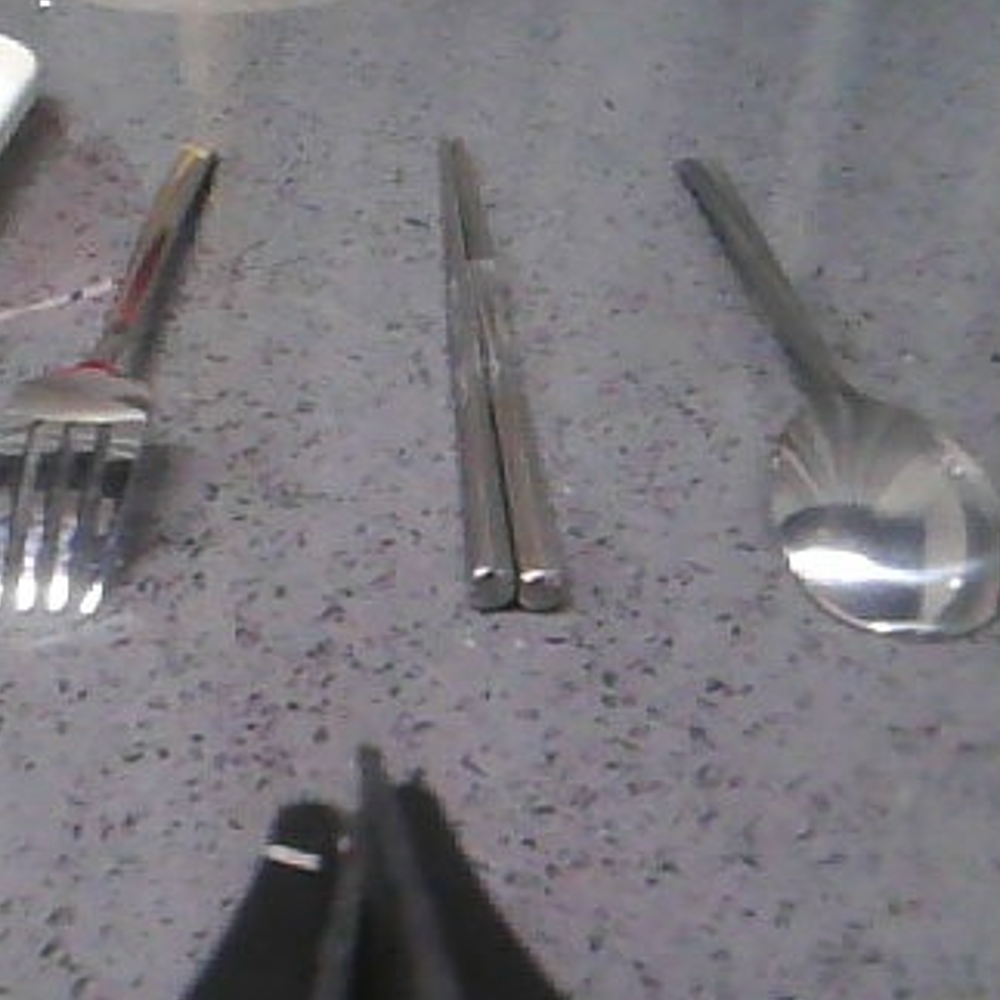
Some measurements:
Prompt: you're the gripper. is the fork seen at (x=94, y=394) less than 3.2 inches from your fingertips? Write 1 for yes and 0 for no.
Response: 0

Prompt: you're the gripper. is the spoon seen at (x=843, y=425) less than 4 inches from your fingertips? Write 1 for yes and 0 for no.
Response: 0

